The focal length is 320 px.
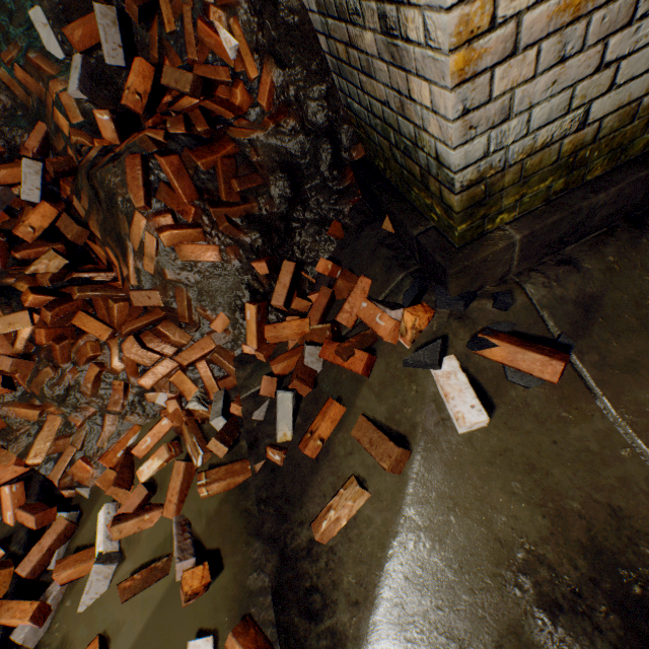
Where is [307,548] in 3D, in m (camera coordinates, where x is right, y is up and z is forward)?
(-0.08, -1.05, 1.52)

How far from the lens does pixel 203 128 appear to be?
2.05 metres

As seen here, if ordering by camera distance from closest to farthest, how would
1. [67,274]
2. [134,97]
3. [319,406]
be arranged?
1. [319,406]
2. [134,97]
3. [67,274]

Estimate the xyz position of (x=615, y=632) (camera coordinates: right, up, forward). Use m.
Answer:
(0.96, -1.02, 1.08)

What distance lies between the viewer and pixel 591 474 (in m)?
1.28

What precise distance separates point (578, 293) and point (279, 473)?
1709 millimetres

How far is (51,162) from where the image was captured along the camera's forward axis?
238cm

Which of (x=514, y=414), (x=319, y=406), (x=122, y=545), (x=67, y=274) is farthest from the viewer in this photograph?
(x=67, y=274)

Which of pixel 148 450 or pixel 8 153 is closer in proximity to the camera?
pixel 148 450

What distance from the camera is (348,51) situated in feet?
5.08

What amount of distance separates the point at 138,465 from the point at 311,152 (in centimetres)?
247

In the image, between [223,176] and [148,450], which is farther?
[148,450]

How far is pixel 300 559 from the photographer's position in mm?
1507

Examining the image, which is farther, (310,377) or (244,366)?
(244,366)

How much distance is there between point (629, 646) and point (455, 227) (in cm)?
155

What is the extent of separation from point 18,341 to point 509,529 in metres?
3.07

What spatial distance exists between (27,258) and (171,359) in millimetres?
1508

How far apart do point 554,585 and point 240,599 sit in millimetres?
1393

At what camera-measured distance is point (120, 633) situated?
173cm

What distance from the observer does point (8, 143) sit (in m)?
2.59

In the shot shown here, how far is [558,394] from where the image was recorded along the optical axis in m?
1.40

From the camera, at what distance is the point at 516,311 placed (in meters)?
1.48

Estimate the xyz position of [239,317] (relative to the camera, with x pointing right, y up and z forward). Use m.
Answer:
(-0.57, 0.04, 2.17)
